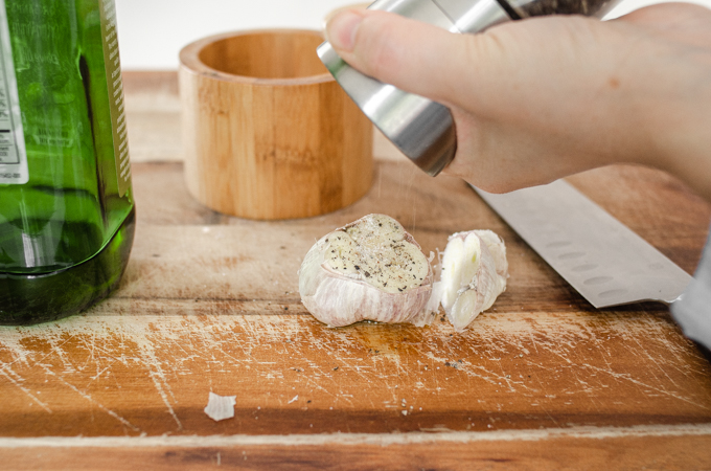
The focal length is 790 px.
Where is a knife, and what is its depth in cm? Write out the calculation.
Location: (590, 245)
Opposite edges: (473, 186), (678, 297)
Size in pixels = sqrt((678 - 473)^2 + (297 - 186)^2) = 233 px
Actual size ≈ 10.1 cm
Depth = focal length * actual size / size in pixels = 790 * 10.1 / 233 = 34.2 cm
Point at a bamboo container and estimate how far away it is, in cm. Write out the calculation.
Location: (271, 128)
Opposite edges: (189, 44), (344, 205)
Size in pixels = sqrt((344 - 189)^2 + (205 - 44)^2) = 223 px
Actual size ≈ 10.2 cm
Depth = focal length * actual size / size in pixels = 790 * 10.2 / 223 = 36.1 cm
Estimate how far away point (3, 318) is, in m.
0.29
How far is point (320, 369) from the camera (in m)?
0.29
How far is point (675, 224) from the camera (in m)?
0.38
